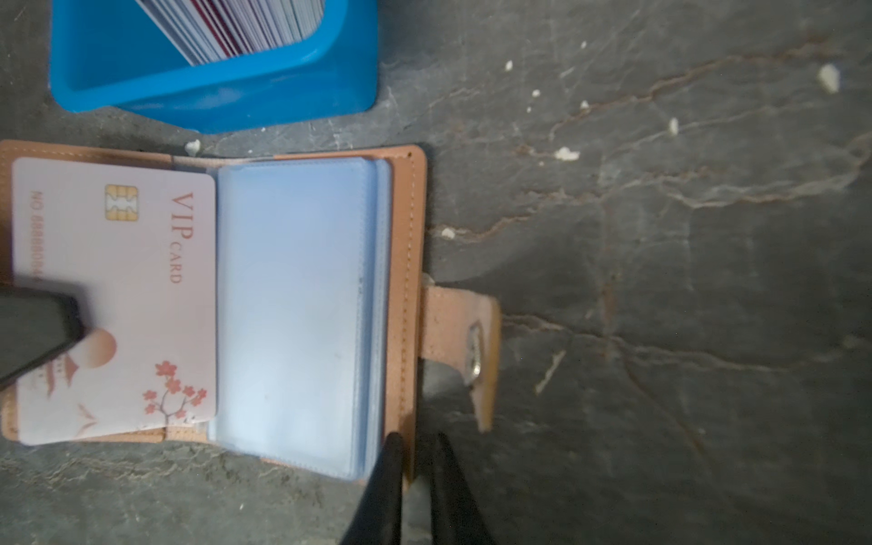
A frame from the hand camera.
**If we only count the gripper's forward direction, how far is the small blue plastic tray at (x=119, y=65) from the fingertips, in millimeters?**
about 52 mm

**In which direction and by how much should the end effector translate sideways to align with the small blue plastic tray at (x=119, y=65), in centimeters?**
left by 9.8 cm

